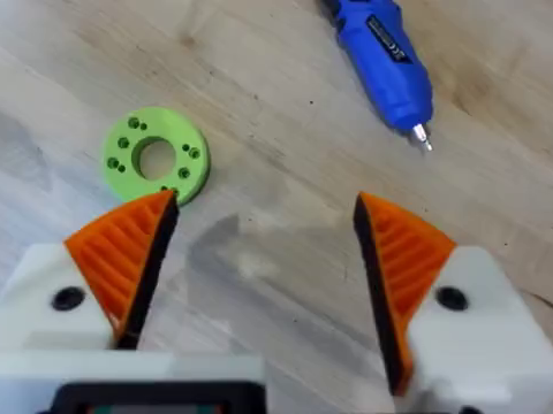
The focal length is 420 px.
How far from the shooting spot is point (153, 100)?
0.373 m

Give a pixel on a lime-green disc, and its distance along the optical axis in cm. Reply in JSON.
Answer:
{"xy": [154, 160], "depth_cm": 36.5}

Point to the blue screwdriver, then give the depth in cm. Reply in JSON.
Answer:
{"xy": [384, 52], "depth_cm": 34.7}

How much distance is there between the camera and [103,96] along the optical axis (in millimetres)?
370

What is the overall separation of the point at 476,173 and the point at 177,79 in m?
0.281

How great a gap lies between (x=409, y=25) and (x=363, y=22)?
69mm

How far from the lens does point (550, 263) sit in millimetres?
389

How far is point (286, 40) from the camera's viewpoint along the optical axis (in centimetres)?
38.5

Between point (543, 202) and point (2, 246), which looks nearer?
point (2, 246)

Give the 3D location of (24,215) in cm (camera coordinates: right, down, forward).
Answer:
(-22.2, 0.8, 35.9)

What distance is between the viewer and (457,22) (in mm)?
397

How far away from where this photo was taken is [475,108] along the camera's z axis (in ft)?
1.288

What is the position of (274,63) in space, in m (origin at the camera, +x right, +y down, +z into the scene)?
(-0.002, -0.131, 0.383)

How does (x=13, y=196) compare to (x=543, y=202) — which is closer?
(x=13, y=196)

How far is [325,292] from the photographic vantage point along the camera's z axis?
0.374 m

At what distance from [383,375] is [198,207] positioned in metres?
0.217

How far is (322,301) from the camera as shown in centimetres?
37.3

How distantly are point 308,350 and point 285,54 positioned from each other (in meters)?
0.265
